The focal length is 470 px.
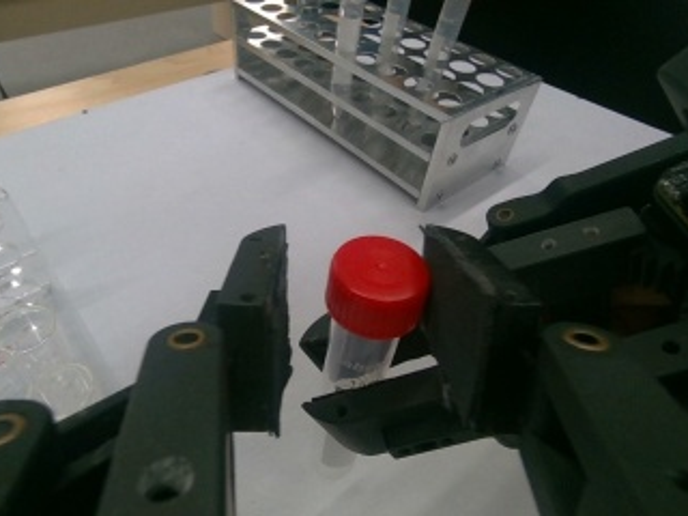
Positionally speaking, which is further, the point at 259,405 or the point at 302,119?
the point at 302,119

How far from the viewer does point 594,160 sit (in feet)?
1.323

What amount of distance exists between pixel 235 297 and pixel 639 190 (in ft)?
0.379

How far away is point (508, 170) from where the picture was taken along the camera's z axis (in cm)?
37.9

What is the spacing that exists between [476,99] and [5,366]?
285mm

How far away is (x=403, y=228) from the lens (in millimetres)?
318

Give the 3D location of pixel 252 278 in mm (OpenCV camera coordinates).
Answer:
(-17, 4, 83)

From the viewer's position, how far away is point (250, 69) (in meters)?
0.421

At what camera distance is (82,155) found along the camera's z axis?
0.336m

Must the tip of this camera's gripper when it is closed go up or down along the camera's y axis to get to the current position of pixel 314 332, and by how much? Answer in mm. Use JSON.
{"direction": "down", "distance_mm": 20}

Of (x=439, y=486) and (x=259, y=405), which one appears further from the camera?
(x=439, y=486)

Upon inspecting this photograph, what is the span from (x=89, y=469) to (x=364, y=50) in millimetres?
335

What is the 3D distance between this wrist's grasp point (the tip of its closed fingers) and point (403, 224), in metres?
0.214

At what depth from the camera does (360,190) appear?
13.48 inches

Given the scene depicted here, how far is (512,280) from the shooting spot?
7.8cm

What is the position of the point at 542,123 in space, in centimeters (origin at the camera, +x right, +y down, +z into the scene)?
(18.0, -12.3, 43.9)

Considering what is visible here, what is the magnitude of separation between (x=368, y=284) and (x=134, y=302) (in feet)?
0.664

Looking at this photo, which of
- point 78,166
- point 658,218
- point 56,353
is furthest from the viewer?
point 78,166

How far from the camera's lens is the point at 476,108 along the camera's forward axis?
295 mm

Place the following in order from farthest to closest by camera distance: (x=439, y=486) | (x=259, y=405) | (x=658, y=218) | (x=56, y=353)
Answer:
(x=56, y=353) → (x=439, y=486) → (x=658, y=218) → (x=259, y=405)

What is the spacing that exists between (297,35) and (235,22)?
0.292 ft

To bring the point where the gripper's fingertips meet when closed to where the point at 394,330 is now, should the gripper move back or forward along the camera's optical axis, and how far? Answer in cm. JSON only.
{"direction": "back", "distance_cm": 2.2}

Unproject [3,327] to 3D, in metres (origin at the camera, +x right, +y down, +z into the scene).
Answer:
(-0.120, 0.025, 0.155)

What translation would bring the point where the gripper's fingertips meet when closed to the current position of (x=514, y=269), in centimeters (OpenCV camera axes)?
(4.3, 0.1, 1.1)

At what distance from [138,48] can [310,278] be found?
84.96 inches

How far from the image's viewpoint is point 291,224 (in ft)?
1.014

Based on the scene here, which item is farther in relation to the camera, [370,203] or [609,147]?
[609,147]
